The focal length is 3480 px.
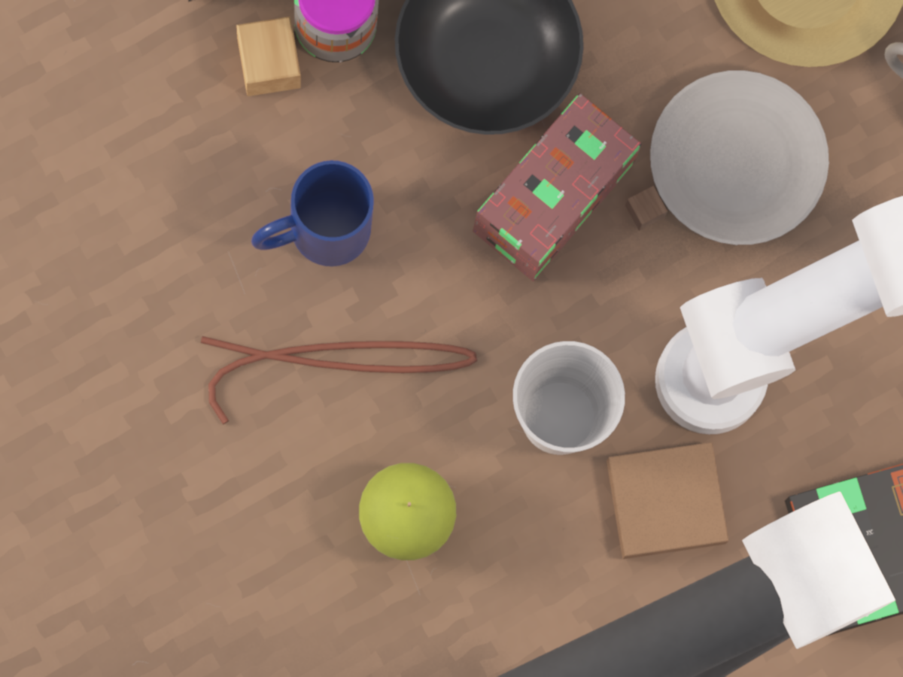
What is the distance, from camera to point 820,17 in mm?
2943

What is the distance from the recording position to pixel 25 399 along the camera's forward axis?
285.7 centimetres

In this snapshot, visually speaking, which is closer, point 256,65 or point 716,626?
point 716,626

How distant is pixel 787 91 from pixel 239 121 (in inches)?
18.07

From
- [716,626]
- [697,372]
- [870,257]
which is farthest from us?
[697,372]

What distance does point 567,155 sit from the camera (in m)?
2.836

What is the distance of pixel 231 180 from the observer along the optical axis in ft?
9.509

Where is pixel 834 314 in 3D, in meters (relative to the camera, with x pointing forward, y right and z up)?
(2.601, 0.287, 0.018)

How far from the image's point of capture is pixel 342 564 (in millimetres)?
2843

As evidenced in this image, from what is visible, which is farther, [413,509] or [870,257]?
[413,509]

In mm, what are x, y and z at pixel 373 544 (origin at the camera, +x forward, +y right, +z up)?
(2805, -63, -166)

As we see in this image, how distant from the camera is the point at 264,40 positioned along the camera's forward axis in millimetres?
2876

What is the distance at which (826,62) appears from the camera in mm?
2923

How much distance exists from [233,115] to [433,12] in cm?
18.8

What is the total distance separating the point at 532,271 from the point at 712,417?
0.190m

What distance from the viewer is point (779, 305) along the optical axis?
8.623 feet

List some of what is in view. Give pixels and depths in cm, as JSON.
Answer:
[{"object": "mug", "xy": [325, 215], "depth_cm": 289.2}, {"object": "box", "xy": [556, 186], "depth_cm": 283.1}]

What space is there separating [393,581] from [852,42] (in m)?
0.598
